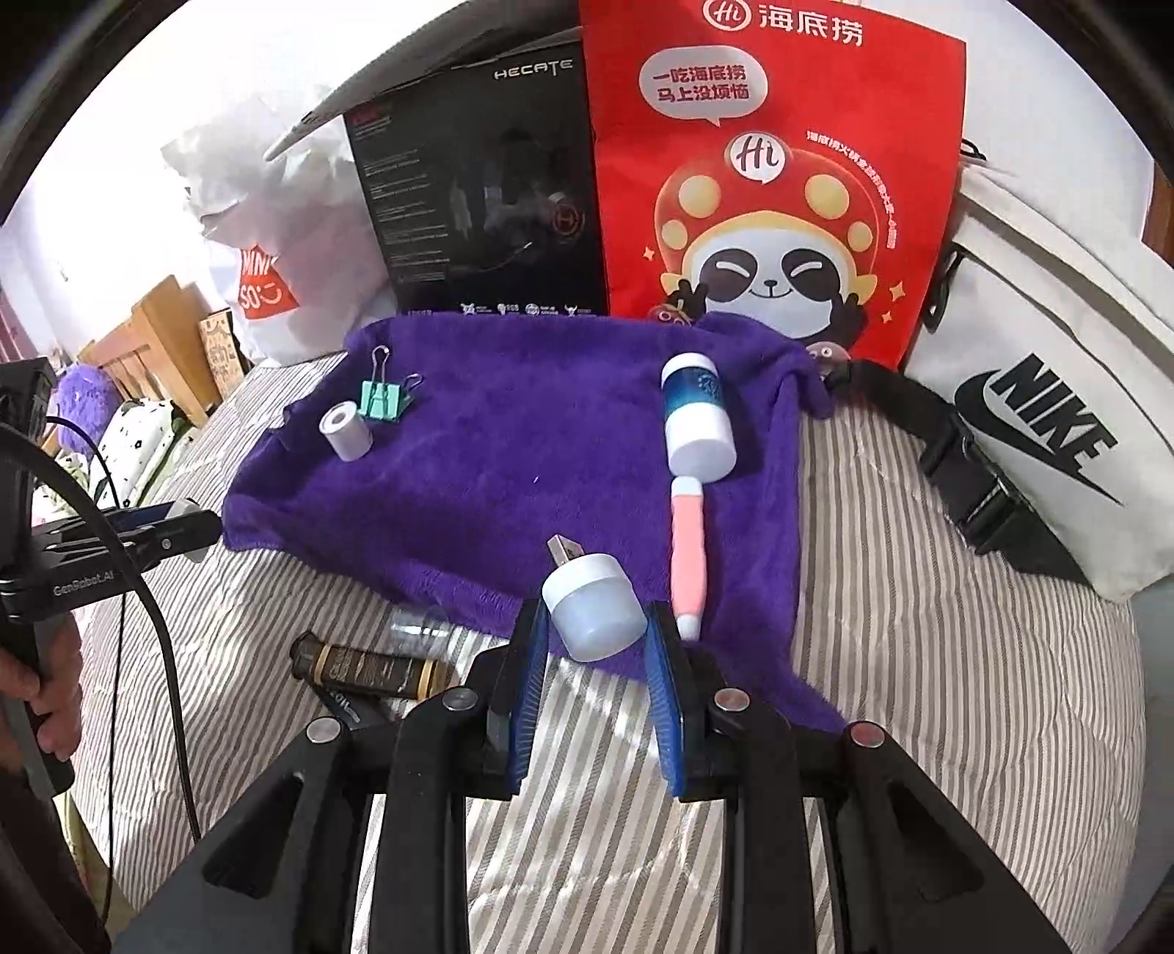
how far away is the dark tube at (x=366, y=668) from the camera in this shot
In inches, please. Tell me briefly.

Roughly 7.2 inches from the viewpoint.

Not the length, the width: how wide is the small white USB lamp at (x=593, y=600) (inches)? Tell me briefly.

About 0.9 inches across.

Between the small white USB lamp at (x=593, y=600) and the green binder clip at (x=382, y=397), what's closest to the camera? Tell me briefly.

The small white USB lamp, by the look of it.

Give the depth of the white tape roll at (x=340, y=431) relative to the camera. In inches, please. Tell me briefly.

Roughly 10.4 inches from the viewpoint.

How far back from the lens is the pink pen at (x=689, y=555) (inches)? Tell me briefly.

It's roughly 8.1 inches from the lens.

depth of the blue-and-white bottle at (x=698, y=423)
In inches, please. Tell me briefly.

Maybe 8.8 inches.

